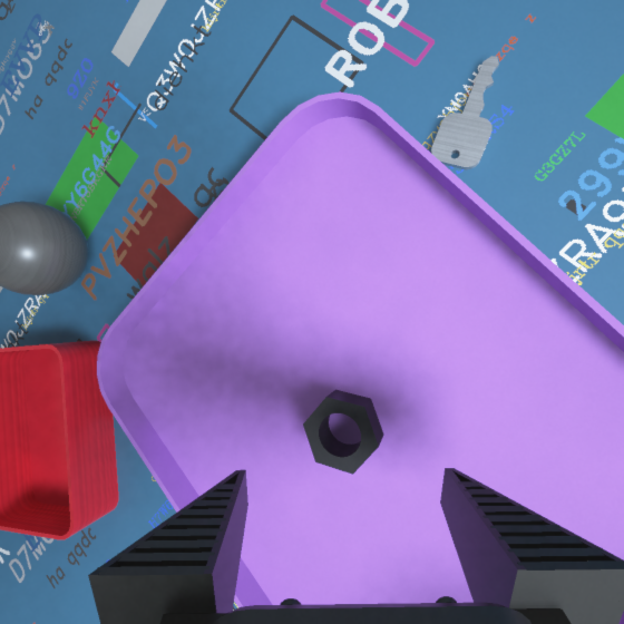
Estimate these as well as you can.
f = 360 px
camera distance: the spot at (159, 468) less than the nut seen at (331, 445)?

No.

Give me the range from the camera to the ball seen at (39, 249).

201mm.

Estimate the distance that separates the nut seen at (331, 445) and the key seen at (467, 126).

162mm.

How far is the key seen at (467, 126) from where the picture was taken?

164mm.

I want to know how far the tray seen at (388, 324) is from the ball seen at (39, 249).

196mm.

